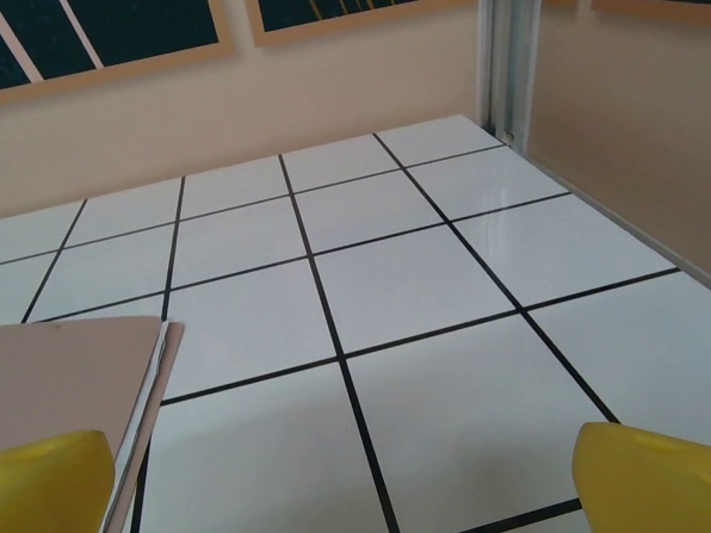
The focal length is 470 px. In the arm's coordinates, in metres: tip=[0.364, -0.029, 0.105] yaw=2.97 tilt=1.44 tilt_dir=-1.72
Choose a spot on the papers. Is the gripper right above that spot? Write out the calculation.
Papers: pixel (146, 389)
Spot straight below the gripper: below the image
Gap right in the image ~ -0.115 m
Gap up in the image ~ 0.113 m
Image right, in the arm's axes = (cos(yaw), sin(yaw)) = (cos(2.97), sin(2.97)) = (-0.985, 0.171)
Image up, in the arm's axes = (-sin(yaw), cos(yaw)) = (-0.171, -0.985)
Move = gap right * image right + gap up * image up = -0.115 * (-0.985, 0.171) + 0.113 * (-0.171, -0.985) = (0.094, -0.131) m
Goal = tip + move = (0.364, -0.029) + (0.094, -0.131) = (0.458, -0.160) m
Distance to move = sqrt(0.094**2 + (-0.131)**2) = 0.161 m
Lined up (within 0.02 m)? 0.161 >= 0.02, so no
